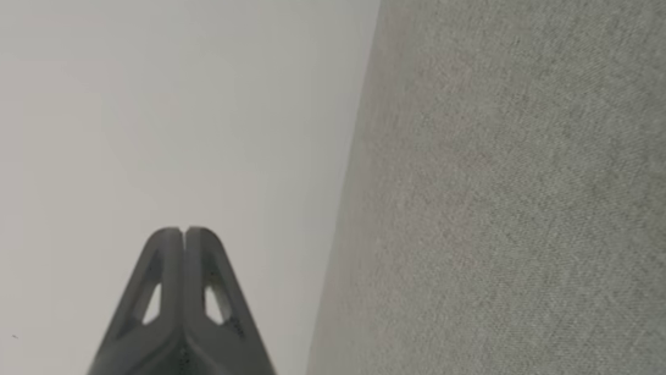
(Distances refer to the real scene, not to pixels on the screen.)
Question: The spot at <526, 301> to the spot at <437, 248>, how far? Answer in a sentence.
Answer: Taking depth into account, the spot at <526, 301> and the spot at <437, 248> are 6.6 centimeters apart.

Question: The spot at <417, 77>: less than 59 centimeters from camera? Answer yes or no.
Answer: Yes

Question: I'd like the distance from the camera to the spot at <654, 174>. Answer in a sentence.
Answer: The distance between the lens and the spot at <654, 174> is 17.4 centimeters.

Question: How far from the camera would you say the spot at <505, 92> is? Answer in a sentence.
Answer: The z-distance from the camera to the spot at <505, 92> is 23.2 centimeters.

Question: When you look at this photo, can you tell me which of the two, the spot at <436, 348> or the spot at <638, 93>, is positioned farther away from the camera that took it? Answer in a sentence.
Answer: Comparing how far the spot at <436, 348> and the spot at <638, 93> are from the camera, the farther is the spot at <436, 348>.

